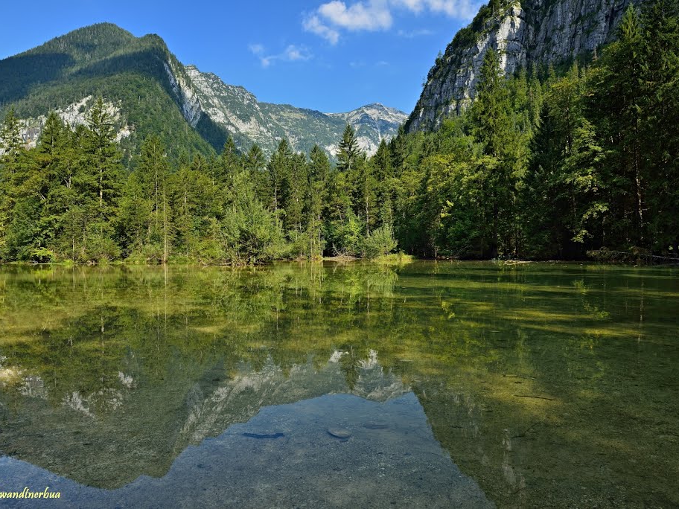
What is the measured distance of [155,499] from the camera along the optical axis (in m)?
2.82

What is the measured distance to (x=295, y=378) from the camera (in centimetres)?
556

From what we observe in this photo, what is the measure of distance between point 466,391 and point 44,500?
13.4ft

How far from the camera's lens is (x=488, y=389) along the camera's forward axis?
4901mm

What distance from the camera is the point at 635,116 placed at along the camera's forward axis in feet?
88.5

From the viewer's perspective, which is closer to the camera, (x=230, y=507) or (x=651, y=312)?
(x=230, y=507)

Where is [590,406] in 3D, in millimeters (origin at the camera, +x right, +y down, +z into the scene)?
(2662, 1611, 4300)

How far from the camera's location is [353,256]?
176 ft

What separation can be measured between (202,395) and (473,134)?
45.0 metres

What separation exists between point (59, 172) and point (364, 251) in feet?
118

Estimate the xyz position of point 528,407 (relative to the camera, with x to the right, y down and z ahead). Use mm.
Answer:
(2004, 1622, 4313)

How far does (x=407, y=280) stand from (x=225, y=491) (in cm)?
1779

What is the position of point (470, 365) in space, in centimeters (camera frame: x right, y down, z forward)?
(190, 160, 588)

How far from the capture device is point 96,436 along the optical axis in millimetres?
3848

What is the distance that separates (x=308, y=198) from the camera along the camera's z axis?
6185cm

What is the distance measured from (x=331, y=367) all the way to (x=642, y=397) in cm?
380

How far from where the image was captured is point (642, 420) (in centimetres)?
392

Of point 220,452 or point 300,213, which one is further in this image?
point 300,213

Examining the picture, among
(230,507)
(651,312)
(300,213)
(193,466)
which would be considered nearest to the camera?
(230,507)

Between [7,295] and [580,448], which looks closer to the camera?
[580,448]

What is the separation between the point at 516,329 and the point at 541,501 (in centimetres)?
595

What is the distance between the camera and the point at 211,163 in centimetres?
7787

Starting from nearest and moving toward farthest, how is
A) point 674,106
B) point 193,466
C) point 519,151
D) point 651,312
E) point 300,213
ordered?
point 193,466 → point 651,312 → point 674,106 → point 519,151 → point 300,213
